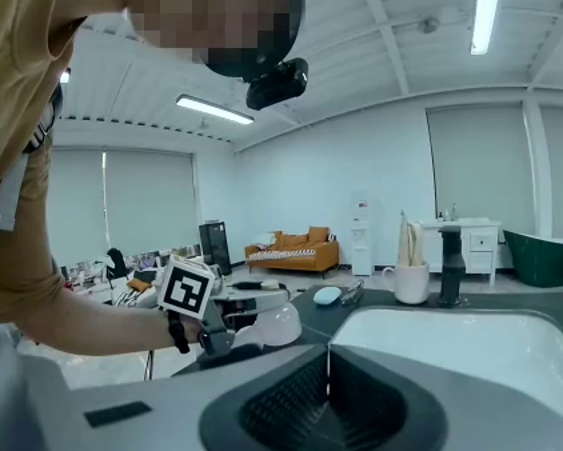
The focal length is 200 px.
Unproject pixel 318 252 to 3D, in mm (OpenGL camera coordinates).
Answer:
(546, -411, -2967)

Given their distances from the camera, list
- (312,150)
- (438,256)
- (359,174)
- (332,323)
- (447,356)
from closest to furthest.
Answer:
(447,356) → (332,323) → (438,256) → (359,174) → (312,150)

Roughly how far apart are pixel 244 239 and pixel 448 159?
437.9 centimetres

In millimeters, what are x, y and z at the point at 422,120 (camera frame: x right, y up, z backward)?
(1957, 1601, -2327)

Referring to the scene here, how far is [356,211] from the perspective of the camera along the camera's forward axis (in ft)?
9.368

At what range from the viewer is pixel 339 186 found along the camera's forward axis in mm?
3241

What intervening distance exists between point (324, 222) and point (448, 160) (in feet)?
7.276

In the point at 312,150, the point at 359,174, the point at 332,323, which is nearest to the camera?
the point at 332,323

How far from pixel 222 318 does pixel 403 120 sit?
336.9 cm

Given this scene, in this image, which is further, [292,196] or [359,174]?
[292,196]

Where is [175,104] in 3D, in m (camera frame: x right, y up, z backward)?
(-1.682, 1.857, -2.829)

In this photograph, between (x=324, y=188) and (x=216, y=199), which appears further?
(x=216, y=199)

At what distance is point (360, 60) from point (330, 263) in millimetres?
2890

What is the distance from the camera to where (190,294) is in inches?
10.14

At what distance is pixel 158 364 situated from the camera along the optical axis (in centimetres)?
137.6

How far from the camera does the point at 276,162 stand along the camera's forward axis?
4.040 meters

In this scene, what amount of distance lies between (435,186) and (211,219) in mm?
4198

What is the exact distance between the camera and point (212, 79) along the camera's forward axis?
7.163ft

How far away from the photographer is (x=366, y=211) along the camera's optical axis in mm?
2778

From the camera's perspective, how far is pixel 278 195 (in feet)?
13.405

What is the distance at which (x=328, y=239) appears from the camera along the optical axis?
3.415m

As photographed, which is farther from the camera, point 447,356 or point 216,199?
point 216,199

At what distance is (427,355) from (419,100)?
3.431 metres
